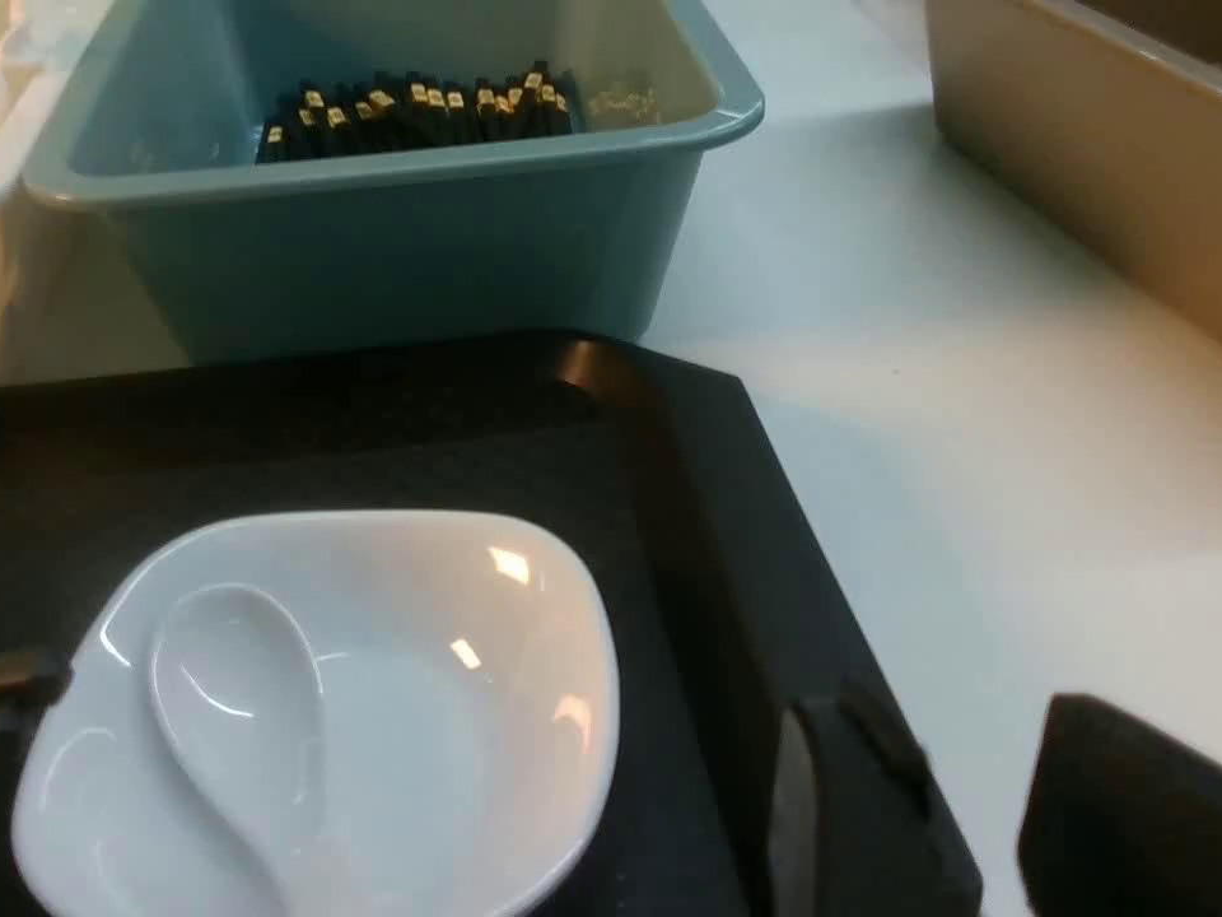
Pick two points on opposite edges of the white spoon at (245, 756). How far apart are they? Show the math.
True size ≈ 3.2 cm
Edge pixels: (184, 769), (323, 740)
Size in pixels = sqrt((323 - 184)^2 + (769 - 740)^2) = 142 px
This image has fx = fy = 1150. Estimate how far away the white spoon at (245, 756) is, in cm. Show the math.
Distance = focal length * true size / size in pixels = 1150 * 3.2 / 142 = 25.9 cm
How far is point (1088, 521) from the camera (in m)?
0.339
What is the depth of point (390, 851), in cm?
25.1
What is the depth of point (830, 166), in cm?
53.2
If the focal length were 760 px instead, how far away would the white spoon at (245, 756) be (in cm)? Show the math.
Distance = focal length * true size / size in pixels = 760 * 3.2 / 142 = 17.1 cm
